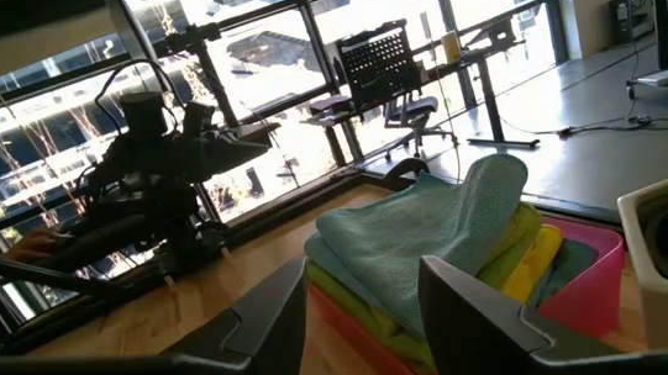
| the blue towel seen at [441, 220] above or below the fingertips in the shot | Above. |
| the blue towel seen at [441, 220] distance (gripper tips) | 25.6 cm. |
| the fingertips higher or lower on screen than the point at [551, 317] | Higher. |
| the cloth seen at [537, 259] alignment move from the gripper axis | Right: 15.4 cm, then down: 9.5 cm. |
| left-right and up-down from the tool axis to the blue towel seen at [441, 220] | Right: 8.8 cm, then down: 8.0 cm. |
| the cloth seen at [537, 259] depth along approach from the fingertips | 18.2 cm. |
